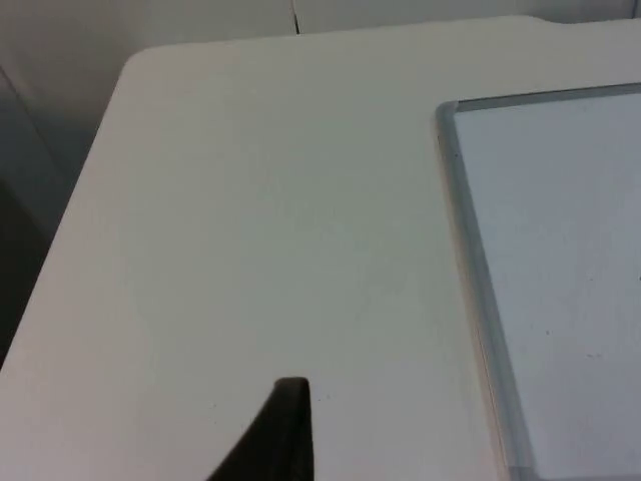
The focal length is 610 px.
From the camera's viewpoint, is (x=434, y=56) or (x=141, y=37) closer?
(x=434, y=56)

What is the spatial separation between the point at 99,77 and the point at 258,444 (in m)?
0.807

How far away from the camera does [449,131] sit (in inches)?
23.24

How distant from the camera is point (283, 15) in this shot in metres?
0.737

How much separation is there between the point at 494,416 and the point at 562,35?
1.524ft

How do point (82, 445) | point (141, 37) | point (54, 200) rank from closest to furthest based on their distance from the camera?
point (82, 445), point (141, 37), point (54, 200)

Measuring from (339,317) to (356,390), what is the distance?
6.3 cm

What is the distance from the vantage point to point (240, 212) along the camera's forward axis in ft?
1.803

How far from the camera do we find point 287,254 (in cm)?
51.1

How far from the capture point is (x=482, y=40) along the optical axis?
2.258 feet

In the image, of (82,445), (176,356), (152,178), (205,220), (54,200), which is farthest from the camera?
(54,200)

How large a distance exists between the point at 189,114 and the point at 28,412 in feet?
1.139

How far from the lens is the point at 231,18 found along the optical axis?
0.742 meters

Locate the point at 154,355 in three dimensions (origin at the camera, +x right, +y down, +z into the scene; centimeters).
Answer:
(-12.6, 7.7, 45.7)

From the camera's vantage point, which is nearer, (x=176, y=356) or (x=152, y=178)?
(x=176, y=356)

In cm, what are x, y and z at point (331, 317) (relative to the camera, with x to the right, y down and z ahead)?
(0.5, 5.0, 46.5)

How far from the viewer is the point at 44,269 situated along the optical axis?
1.728 ft

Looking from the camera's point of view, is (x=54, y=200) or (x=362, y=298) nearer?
(x=362, y=298)

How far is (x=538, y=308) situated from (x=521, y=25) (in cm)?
39.4

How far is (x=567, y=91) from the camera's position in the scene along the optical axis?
606mm

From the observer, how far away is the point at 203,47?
2.454ft

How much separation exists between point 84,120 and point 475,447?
0.703 metres

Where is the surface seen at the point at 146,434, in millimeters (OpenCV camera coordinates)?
(-119, 123, 416)
